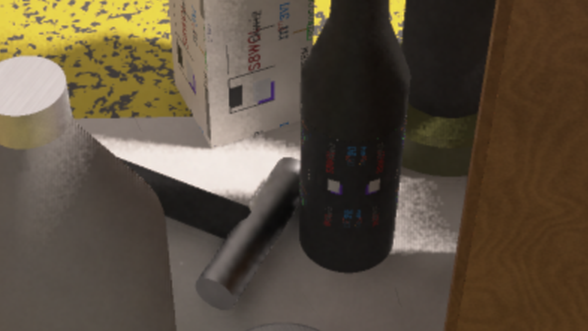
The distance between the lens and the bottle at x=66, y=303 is 43.5 centimetres.
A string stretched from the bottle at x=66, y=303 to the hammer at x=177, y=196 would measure 32.6 centimetres.
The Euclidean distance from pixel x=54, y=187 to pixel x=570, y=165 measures 18.0 centimetres.
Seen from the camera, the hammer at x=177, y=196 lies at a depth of 76.0 centimetres.
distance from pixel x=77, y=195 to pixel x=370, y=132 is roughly 26.5 centimetres
